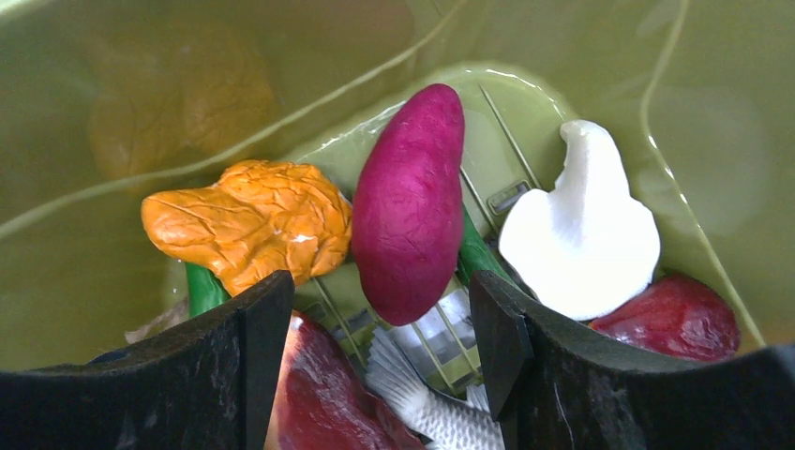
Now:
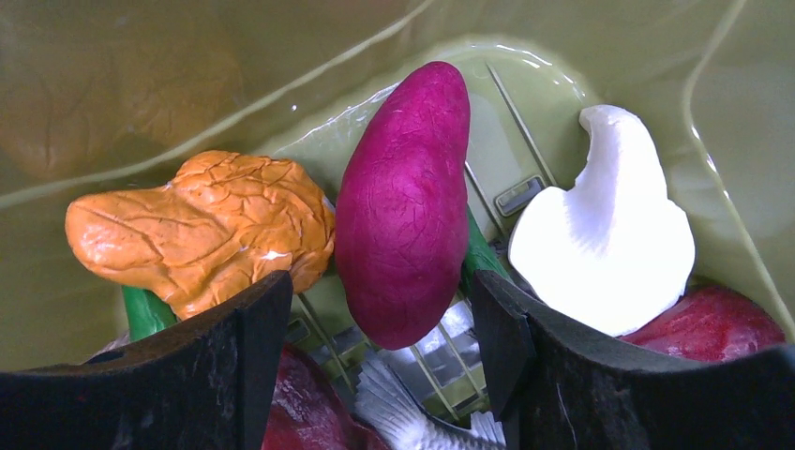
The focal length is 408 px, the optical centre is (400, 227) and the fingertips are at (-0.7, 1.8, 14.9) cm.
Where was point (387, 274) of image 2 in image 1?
[395, 255]
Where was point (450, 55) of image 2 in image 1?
[448, 78]
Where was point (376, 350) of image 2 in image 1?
[384, 326]
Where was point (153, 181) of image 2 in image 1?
[202, 179]
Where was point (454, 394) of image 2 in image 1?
[453, 371]
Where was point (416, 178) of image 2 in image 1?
[419, 177]
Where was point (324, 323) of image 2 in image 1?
[340, 309]
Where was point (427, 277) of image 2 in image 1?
[428, 259]
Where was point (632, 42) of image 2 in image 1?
[598, 68]
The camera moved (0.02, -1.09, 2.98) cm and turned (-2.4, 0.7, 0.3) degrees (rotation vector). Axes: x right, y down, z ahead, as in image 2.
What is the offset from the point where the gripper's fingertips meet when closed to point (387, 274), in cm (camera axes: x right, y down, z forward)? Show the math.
Same point in image 1: (395, 255)
Lens distortion: small
Without the rotation = (395, 255) rotated by (2.4, -0.7, -0.3) degrees = (390, 238)
Shift in y = 238 - 274 = -36 px
Pixels from centre = 238 - 227 = 11 px
Depth = (focal length * move down - pixels from centre * move ahead) / shift = (408 * (-1.09) - 11 * 2.98) / (-36) = (-444.72 - 32.78) / (-36) = -477.5 / (-36) = 13.3 cm
Right of the camera = (x - centre x) * depth / focal length = (387 - 400) * 13.3 / 408 = -0.4 cm
Down from the camera = (y - centre y) * depth / focal length = (274 - 227) * 13.3 / 408 = 1.5 cm
Offset = (right, down, depth) - fingertips = (-0.4, 1.5, 13.3) - (-0.7, 1.8, 14.9) = (0.3, -0.3, -1.6) cm
Would closing now pinch that exact spot? maybe
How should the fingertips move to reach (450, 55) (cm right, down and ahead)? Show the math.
Same point in image 1: (448, 78)
Lens distortion: small
Without the rotation = (448, 78) rotated by (2.4, -0.7, -0.3) degrees = (443, 58)
Shift in x = 443 - 450 = -7 px, too small to triangulate
Depth by eye ≈ 18.2 cm
Right of the camera = (x - centre x) * depth / focal length = (450 - 400) * 18.2 / 408 = 2.2 cm
Down from the camera = (y - centre y) * depth / focal length = (55 - 227) * 18.2 / 408 = -7.7 cm
Offset = (right, down, depth) - fingertips = (2.2, -7.7, 18.2) - (-0.7, 1.8, 14.9) = (2.9, -9.5, 3.3) cm
Would closing now pinch that exact spot? no
